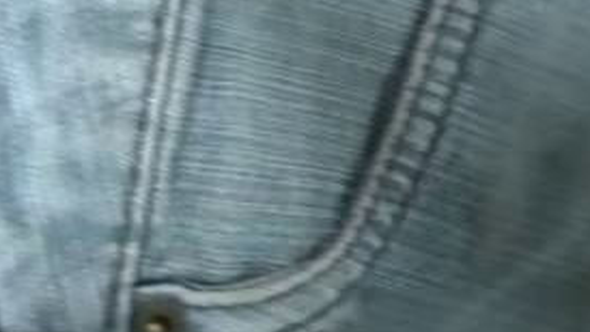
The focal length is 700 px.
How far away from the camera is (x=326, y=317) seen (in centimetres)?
13.5

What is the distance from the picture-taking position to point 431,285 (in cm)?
14.0

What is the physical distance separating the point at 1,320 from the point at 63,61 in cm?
4.4

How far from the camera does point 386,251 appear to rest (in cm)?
13.6

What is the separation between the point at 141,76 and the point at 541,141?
3.23 inches

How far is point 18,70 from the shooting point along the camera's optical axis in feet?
0.387

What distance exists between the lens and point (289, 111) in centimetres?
13.0

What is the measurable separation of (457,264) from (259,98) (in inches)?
2.07

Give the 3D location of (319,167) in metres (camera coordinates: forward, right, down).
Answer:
(0.132, 0.005, 0.000)

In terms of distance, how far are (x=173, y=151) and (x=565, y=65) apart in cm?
8.3

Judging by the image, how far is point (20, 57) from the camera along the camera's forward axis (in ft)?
0.386

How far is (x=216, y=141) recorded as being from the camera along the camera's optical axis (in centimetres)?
12.7

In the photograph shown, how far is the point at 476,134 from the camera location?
0.457ft

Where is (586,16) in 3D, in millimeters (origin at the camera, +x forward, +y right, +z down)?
(143, 62, -32)

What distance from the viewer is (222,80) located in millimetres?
126

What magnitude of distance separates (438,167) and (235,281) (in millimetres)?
45

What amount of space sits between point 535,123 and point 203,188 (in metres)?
0.070

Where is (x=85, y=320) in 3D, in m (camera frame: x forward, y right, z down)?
(0.124, -0.036, 0.026)
